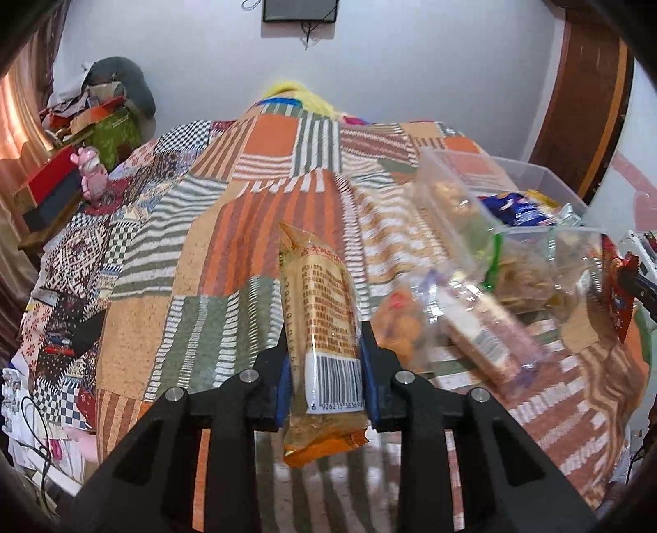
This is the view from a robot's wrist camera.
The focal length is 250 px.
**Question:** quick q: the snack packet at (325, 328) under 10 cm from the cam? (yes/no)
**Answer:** yes

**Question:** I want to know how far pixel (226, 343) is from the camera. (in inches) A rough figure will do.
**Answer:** The estimated depth of pixel (226, 343) from the camera is 8 in.

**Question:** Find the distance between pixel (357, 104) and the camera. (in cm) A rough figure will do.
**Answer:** Seen from the camera, pixel (357, 104) lies at a depth of 133 cm.

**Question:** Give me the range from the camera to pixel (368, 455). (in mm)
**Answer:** The camera sees pixel (368, 455) at a depth of 131 mm.

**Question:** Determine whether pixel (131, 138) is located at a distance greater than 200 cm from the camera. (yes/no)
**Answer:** no

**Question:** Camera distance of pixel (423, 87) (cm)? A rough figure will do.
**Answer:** Measured from the camera, pixel (423, 87) is 126 cm away.

